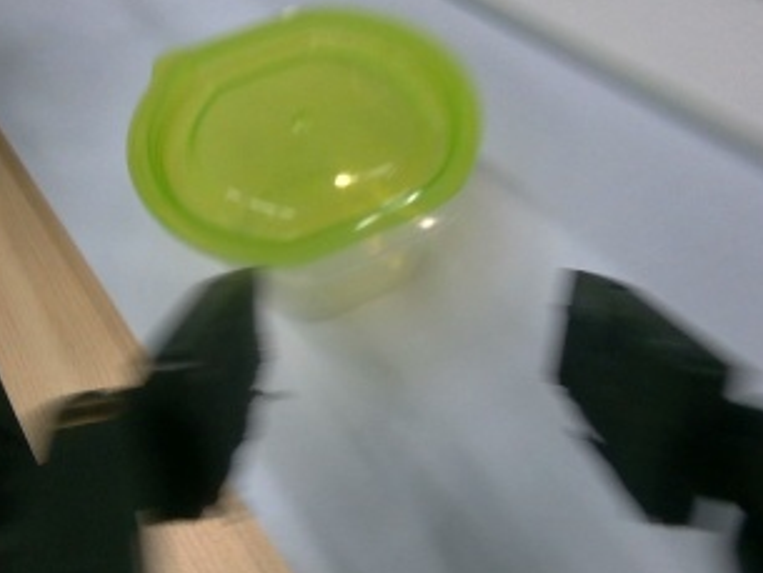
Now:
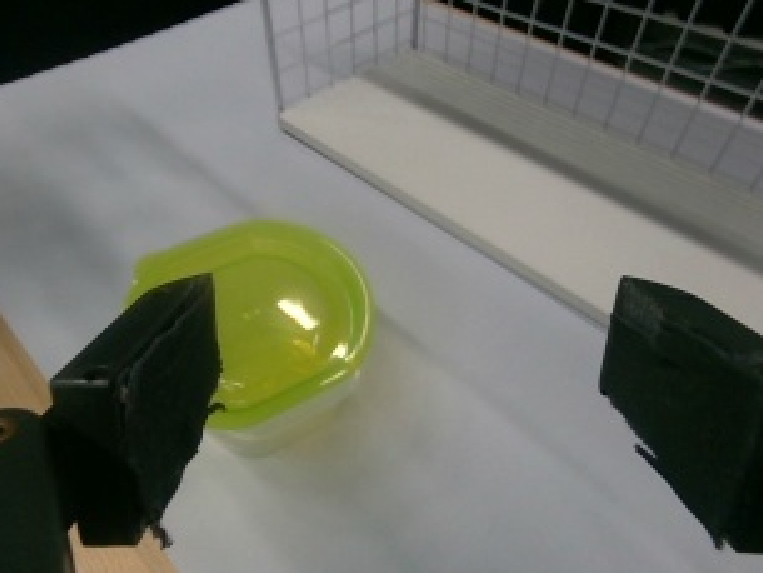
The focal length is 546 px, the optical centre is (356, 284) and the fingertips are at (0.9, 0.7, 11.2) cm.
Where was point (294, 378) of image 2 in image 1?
[355, 211]
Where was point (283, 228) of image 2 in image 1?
[353, 20]
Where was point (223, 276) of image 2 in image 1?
[270, 81]
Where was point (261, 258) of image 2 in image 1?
[323, 60]
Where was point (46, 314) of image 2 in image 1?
[66, 151]
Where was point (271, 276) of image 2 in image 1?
[335, 82]
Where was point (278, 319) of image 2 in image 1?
[341, 137]
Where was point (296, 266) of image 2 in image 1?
[371, 71]
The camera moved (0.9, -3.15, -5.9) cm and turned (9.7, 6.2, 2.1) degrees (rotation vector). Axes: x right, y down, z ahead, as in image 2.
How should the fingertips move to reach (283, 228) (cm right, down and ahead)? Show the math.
In image 1: (353, 20)
Lens distortion: small
Without the rotation = (353, 20) rotated by (-9.7, -6.2, -2.1) degrees = (288, 126)
Disparity in y = 126 − 228 = -102 px
Pixels from centre = 126 − 284 = -158 px
Depth = (focal length × move down − pixels from centre × move ahead) / disparity = (546 × (-3.15) − (-158) × (-5.9)) / (-102) = (-1719.9 − 932.2) / (-102) = -2652.1 / (-102) = 26.0 cm
Right of the camera = (x − centre x) × depth / focal length = (283 − 356) × 26.0 / 546 = -3.5 cm
Down from the camera = (y − centre y) × depth / focal length = (228 − 284) × 26.0 / 546 = -2.7 cm
Offset = (right, down, depth) − fingertips = (-3.5, -2.7, 26.0) − (0.9, 0.7, 11.2) = (-4.4, -3.4, 14.8) cm
Between the fingers? no
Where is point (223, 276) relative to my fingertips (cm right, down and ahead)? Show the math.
In image 1: (270, 81)
Lens distortion: small
Without the rotation = (270, 81) rotated by (-9.7, -6.2, -2.1) degrees = (208, 182)
Disparity in y = 182 − 276 = -94 px
Pixels from centre = 182 − 284 = -102 px
Depth = (focal length × move down − pixels from centre × move ahead) / disparity = (546 × (-3.15) − (-102) × (-5.9)) / (-94) = (-1719.9 − 601.8) / (-94) = -2321.7 / (-94) = 24.7 cm
Right of the camera = (x − centre x) × depth / focal length = (223 − 356) × 24.7 / 546 = -6.0 cm
Down from the camera = (y − centre y) × depth / focal length = (276 − 284) × 24.7 / 546 = -0.4 cm
Offset = (right, down, depth) − fingertips = (-6.0, -0.4, 24.7) − (0.9, 0.7, 11.2) = (-6.9, -1.1, 13.5) cm
Between the fingers? no
